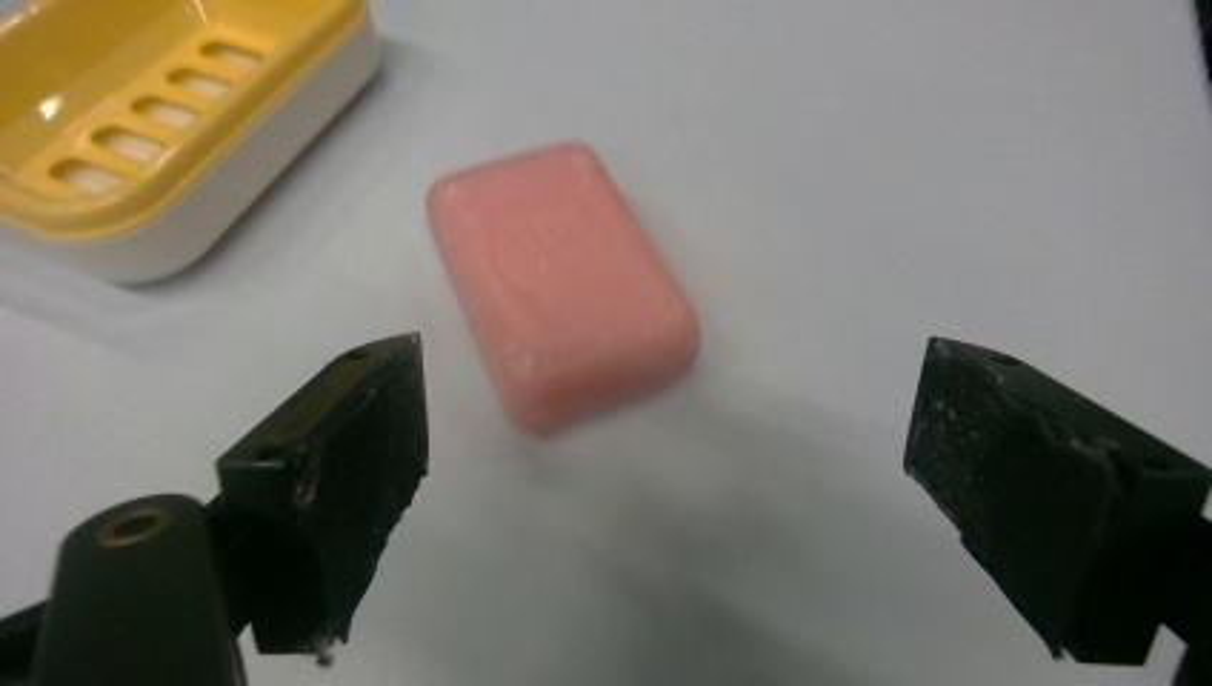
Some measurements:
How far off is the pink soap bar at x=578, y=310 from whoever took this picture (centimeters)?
15.1 cm.
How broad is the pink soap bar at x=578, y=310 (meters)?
0.050 m.
